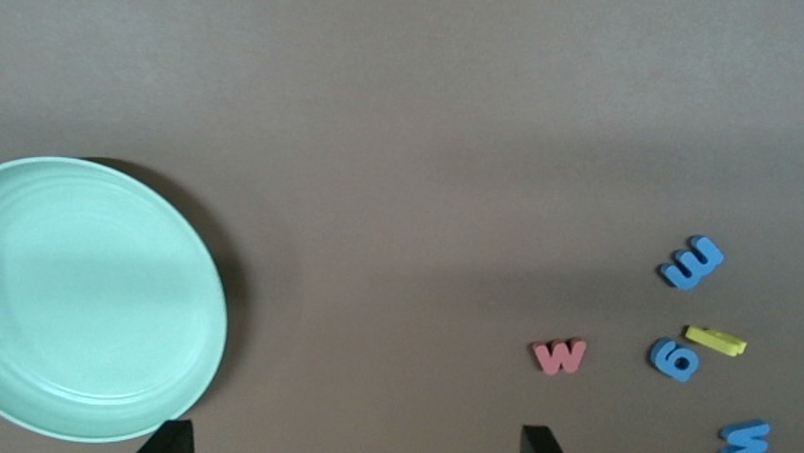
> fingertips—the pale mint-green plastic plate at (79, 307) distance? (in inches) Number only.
11.8
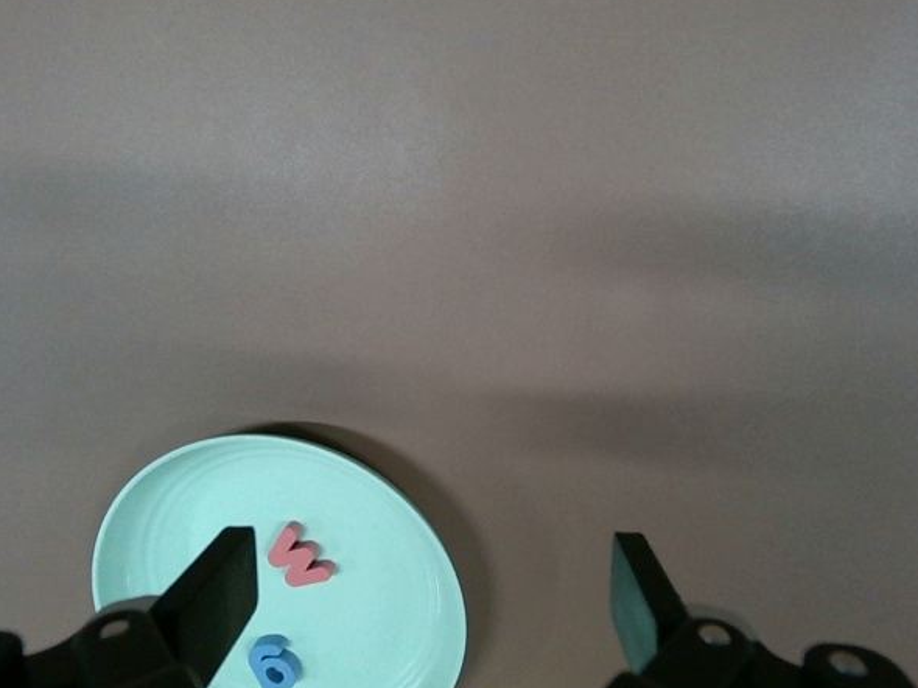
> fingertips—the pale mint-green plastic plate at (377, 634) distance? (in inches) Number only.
7.9
